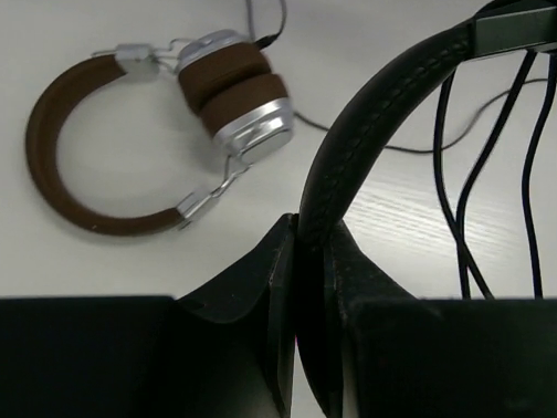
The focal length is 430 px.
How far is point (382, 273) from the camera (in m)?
0.091
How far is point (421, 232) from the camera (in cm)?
39.2
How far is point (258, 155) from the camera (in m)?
0.347
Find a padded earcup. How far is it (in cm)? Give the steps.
Location: (235, 63)
Endpoints: (184, 94), (260, 51)
Apparent span = √((260 − 184)² + (94 − 51)²) = 87 px
Physical span ≈ 6.6 cm
Distance = focal length × physical span / apparent span = 430 × 6.6 / 87 = 32.6 cm
